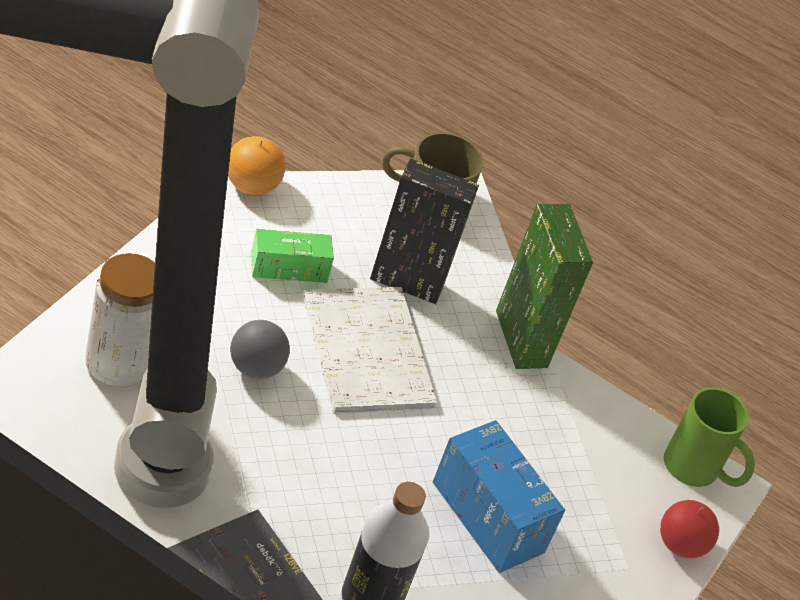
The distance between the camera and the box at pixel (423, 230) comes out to 2.2m.
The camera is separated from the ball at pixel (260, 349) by 2.1m.
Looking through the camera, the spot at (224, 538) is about 1.9m away.
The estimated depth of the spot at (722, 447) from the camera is 2.1m.
